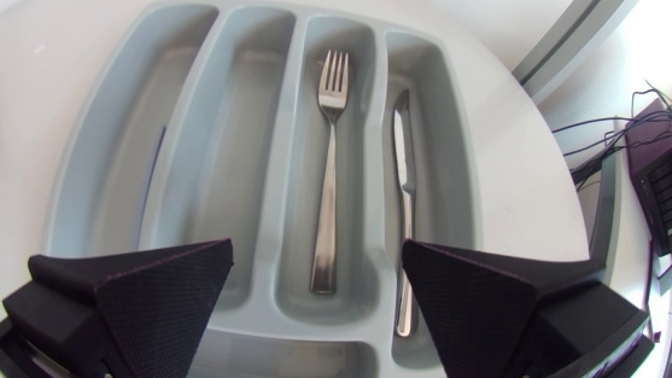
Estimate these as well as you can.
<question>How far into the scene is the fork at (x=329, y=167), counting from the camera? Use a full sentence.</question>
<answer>The fork at (x=329, y=167) is at a depth of 0.202 m.</answer>
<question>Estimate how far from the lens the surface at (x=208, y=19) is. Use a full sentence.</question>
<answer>The depth of the surface at (x=208, y=19) is 0.185 m.</answer>
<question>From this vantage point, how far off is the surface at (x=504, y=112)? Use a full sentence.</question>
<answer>Looking through the camera, the surface at (x=504, y=112) is about 0.292 m away.</answer>
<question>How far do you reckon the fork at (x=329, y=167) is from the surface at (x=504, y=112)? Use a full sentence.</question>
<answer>The real-world distance between the fork at (x=329, y=167) and the surface at (x=504, y=112) is approximately 0.251 m.</answer>
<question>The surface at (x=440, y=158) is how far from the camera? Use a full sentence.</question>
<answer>The range from the camera to the surface at (x=440, y=158) is 0.202 m.</answer>
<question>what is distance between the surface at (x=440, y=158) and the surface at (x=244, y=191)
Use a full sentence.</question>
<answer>The surface at (x=440, y=158) and the surface at (x=244, y=191) are 0.150 m apart.</answer>
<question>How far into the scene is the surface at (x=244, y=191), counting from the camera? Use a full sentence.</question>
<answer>In this image, the depth of the surface at (x=244, y=191) is roughly 0.187 m.</answer>
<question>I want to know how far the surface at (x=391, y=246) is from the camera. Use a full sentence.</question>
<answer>The distance from the camera to the surface at (x=391, y=246) is 0.197 m.</answer>
